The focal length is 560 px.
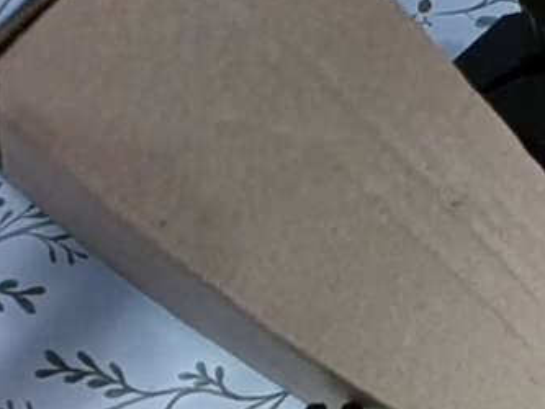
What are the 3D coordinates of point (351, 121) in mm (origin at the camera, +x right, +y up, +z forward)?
(11, 11, 75)

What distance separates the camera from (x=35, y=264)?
0.461ft

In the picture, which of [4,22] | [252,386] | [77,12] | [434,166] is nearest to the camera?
[77,12]

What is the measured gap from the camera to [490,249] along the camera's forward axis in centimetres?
8.6

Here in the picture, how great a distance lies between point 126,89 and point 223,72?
0.01 meters

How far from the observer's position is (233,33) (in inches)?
2.66

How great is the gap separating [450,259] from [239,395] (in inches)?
4.04

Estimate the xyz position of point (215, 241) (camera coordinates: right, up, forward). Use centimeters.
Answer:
(-0.7, -0.5, 6.8)

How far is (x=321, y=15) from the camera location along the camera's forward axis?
0.238ft

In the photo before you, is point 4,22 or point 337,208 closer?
point 337,208

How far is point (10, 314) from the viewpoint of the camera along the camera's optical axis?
0.14m

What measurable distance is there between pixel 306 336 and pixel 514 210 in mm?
42

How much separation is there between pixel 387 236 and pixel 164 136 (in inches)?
1.35

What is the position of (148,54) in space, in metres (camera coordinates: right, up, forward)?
(-0.015, 0.017, 0.063)

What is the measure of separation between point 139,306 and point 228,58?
0.337 ft

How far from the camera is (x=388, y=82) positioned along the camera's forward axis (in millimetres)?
77

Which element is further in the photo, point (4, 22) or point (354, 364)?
point (4, 22)

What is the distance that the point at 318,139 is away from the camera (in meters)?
0.07

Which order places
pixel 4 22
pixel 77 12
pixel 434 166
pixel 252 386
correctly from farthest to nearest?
pixel 252 386
pixel 4 22
pixel 434 166
pixel 77 12

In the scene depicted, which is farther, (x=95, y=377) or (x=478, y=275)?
(x=95, y=377)

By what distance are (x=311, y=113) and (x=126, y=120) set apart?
0.02m

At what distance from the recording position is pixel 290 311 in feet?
0.24

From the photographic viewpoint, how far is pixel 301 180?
2.84 inches
